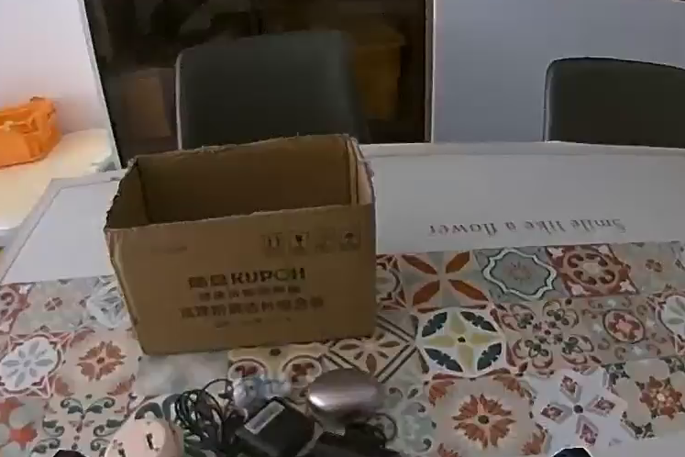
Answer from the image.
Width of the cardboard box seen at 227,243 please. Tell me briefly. Close to 22.6 cm.
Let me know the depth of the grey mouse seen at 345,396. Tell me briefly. Around 46.4 cm.
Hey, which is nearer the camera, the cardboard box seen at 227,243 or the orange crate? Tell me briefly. The cardboard box is closest.
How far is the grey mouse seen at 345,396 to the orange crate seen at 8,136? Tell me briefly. Estimated: 154.2 cm.
